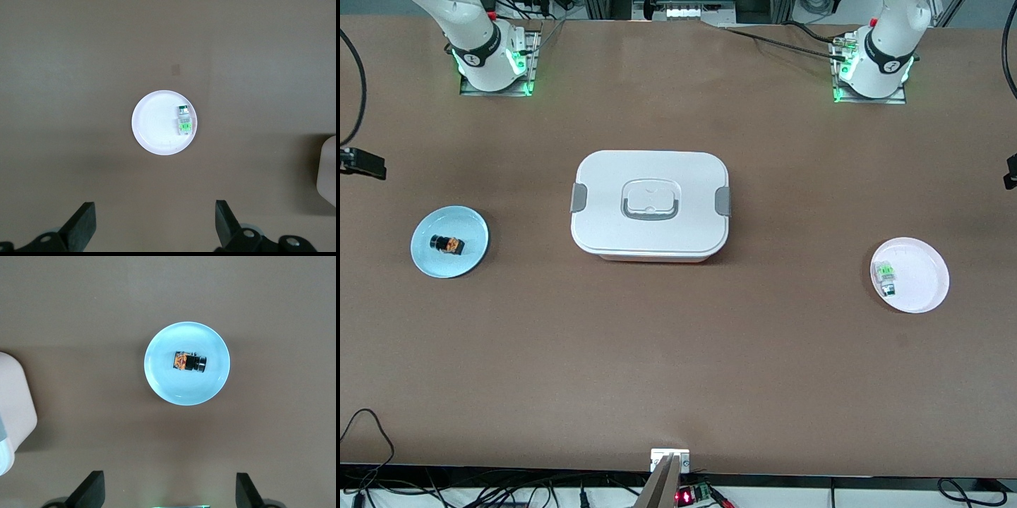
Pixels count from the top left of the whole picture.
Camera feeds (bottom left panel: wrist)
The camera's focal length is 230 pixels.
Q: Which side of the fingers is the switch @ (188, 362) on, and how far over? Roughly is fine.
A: Estimate: 2 cm right.
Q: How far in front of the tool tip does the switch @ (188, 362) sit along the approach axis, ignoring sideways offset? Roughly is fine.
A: Close to 32 cm.
